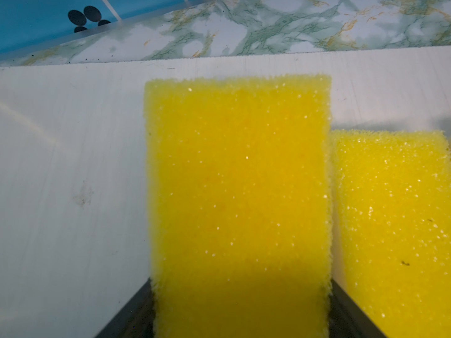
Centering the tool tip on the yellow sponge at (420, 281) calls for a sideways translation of 8.8 cm to the right.
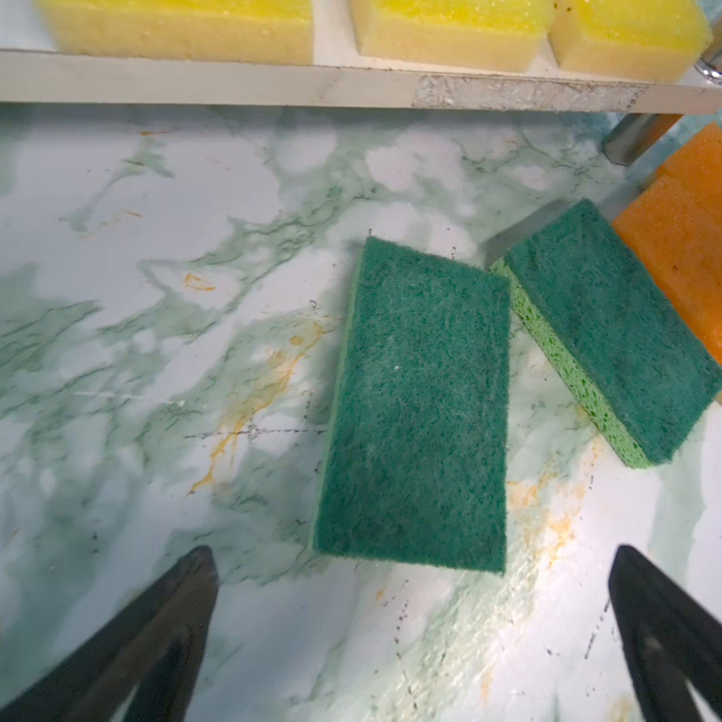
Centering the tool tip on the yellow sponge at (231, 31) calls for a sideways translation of 5.0 cm to the left.
